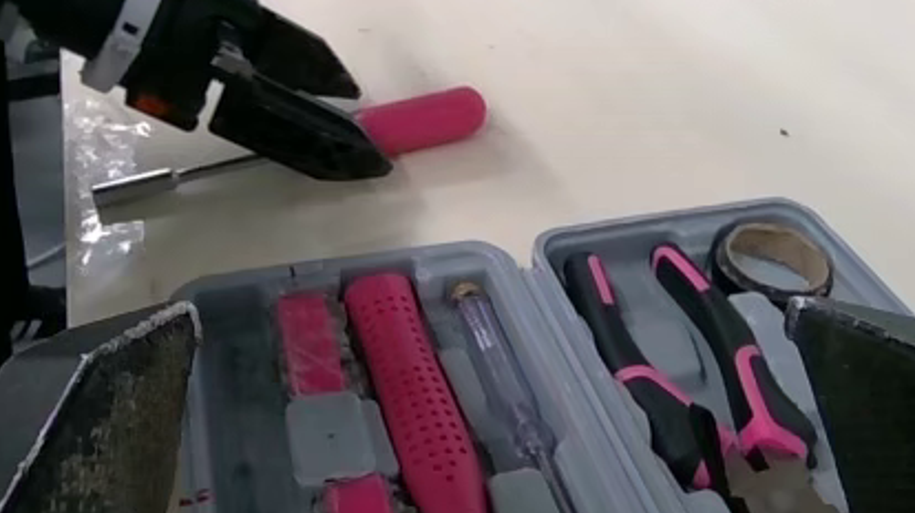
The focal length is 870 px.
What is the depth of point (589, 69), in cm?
45.8
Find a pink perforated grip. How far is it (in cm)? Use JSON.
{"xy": [443, 476], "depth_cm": 23.6}
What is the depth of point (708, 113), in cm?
43.2
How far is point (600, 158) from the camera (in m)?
0.397
